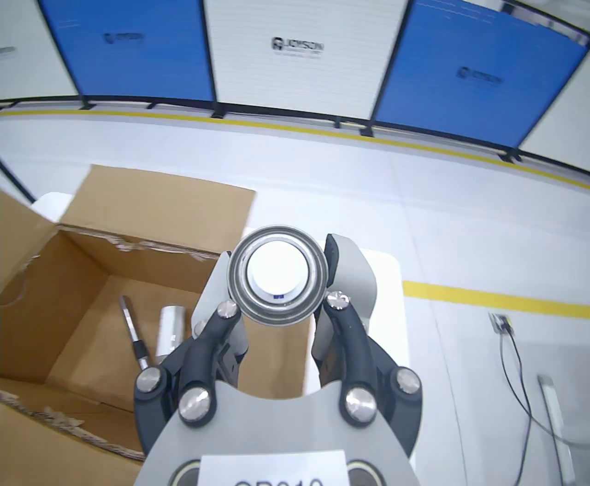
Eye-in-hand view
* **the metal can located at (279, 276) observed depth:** 99 mm
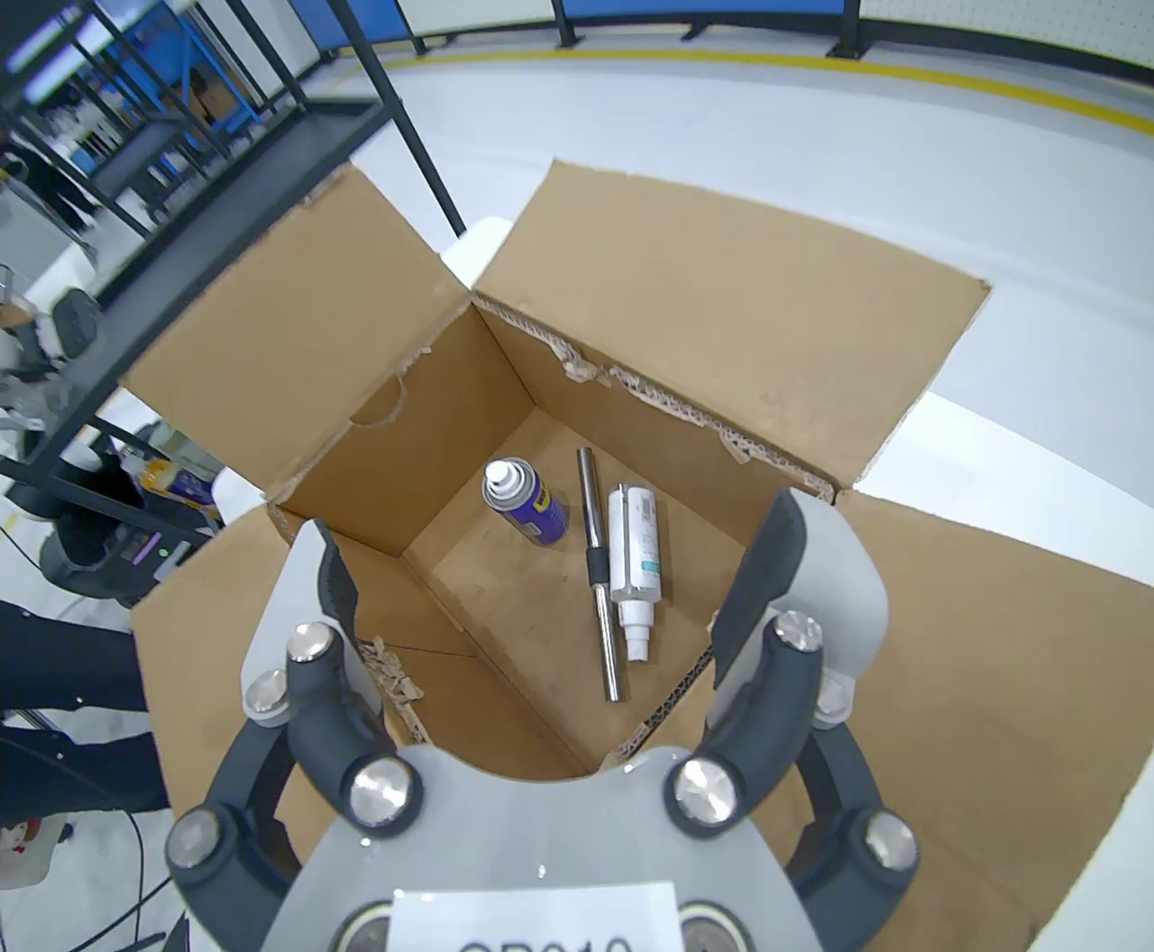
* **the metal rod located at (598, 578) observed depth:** 357 mm
